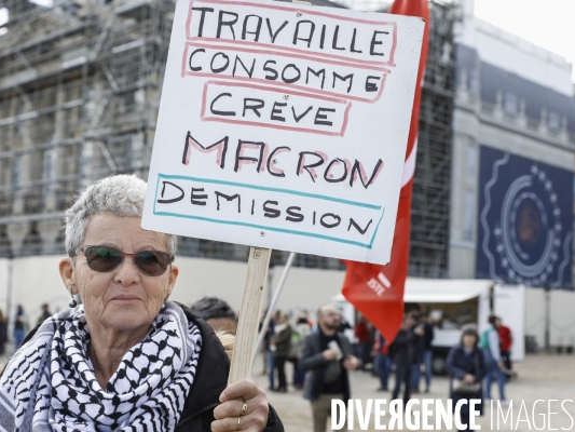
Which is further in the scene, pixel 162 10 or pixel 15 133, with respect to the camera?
pixel 15 133

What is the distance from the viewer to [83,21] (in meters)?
25.1

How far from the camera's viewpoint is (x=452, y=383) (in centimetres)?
707

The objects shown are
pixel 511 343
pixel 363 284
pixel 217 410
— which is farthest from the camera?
pixel 511 343

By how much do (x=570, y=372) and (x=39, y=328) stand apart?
20.2 m

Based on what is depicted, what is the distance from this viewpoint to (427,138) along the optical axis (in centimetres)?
2875

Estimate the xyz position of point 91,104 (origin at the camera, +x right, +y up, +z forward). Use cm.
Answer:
(-610, 347, 2539)

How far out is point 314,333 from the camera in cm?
625

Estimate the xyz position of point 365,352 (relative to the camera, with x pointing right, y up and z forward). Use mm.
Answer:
(1663, -2922, 17483)

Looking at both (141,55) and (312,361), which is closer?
(312,361)

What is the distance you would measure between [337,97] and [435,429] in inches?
320

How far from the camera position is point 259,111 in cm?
198

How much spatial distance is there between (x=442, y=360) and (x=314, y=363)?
11.4 meters

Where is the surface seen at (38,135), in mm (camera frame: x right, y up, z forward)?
(-8401, 2709, 27537)

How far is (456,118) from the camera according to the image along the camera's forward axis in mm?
30027

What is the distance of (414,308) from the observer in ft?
58.0

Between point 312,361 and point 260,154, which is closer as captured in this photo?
point 260,154

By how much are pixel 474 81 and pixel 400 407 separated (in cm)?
2246

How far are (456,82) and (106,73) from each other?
13531 mm

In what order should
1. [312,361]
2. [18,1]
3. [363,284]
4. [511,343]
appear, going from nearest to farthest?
[363,284], [312,361], [511,343], [18,1]

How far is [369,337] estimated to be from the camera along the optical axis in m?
17.4

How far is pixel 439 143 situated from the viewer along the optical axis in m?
29.5

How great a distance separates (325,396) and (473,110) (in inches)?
1030
